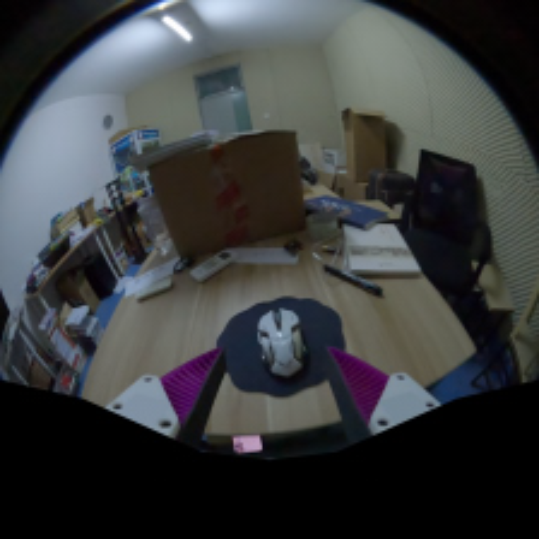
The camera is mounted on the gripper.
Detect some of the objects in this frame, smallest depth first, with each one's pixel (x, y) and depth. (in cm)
- white computer mouse: [280, 335]; 30.1 cm
- black mouse pad: [321, 323]; 35.0 cm
- black pen: [364, 285]; 39.3 cm
- cardboard box: [237, 191]; 54.1 cm
- white remote control: [220, 261]; 54.9 cm
- white paper: [244, 256]; 58.0 cm
- white paper: [164, 270]; 58.9 cm
- blue book: [354, 215]; 62.6 cm
- cardboard box: [364, 131]; 159.2 cm
- white paper: [123, 282]; 198.1 cm
- cardboard box: [345, 186]; 221.2 cm
- white box: [333, 160]; 288.0 cm

